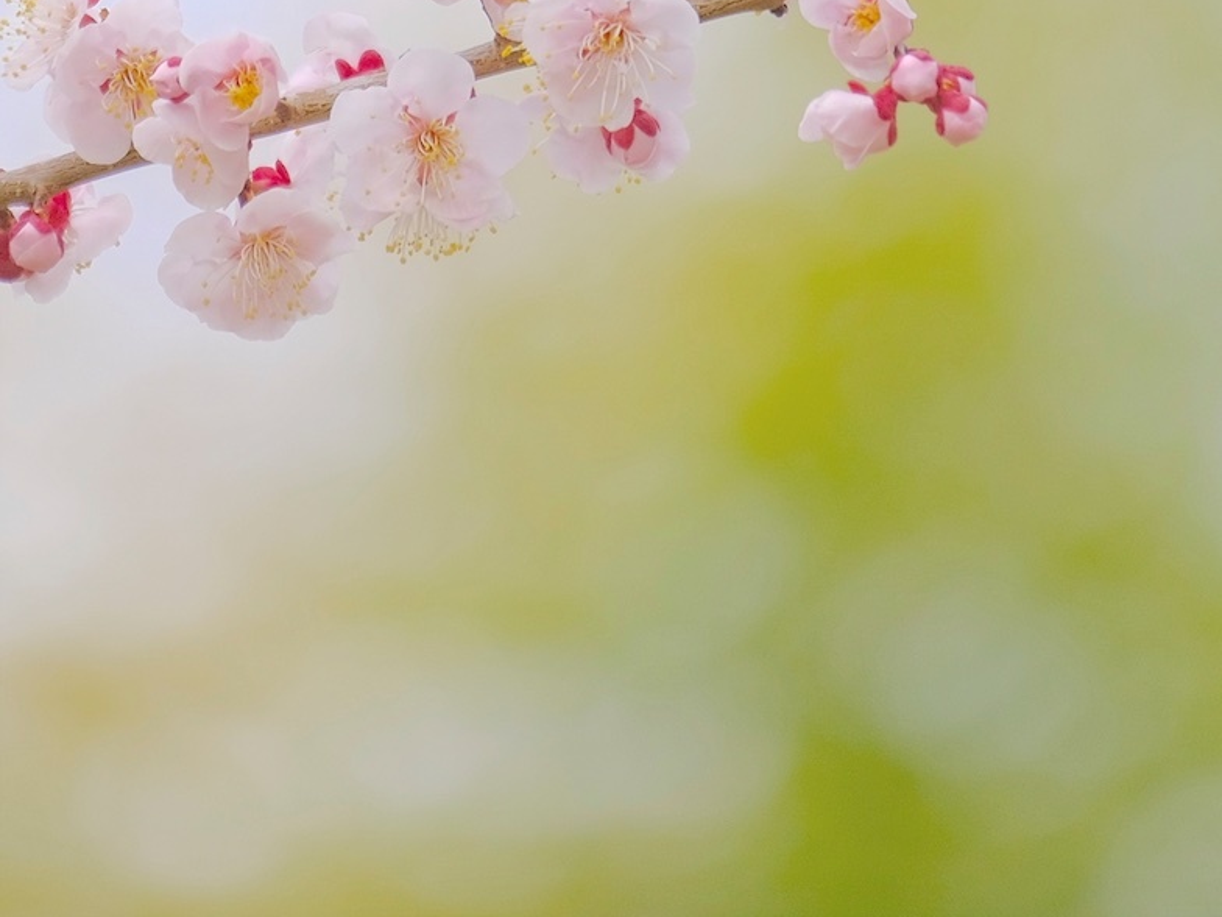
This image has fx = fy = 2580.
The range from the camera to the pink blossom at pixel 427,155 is fifteen inches.
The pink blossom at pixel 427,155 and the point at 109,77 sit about two inches from each other.
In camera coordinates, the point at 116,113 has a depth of fifteen inches.
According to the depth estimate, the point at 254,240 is fifteen inches from the camera.
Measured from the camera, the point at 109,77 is fifteen inches away.
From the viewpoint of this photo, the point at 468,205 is fifteen inches away.
